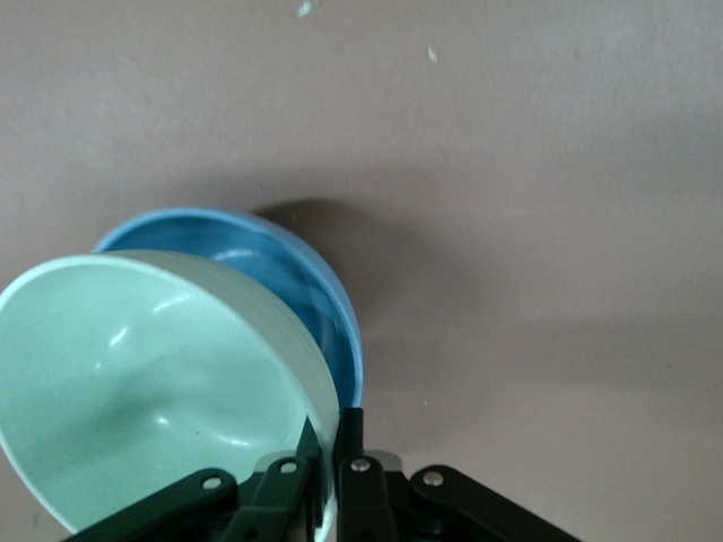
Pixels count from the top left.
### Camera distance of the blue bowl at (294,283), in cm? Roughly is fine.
21

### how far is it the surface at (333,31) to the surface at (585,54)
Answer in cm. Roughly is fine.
10

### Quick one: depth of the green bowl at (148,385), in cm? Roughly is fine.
18

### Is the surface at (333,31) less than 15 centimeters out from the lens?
No

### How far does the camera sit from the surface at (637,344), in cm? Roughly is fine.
20

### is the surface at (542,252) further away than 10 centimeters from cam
Yes

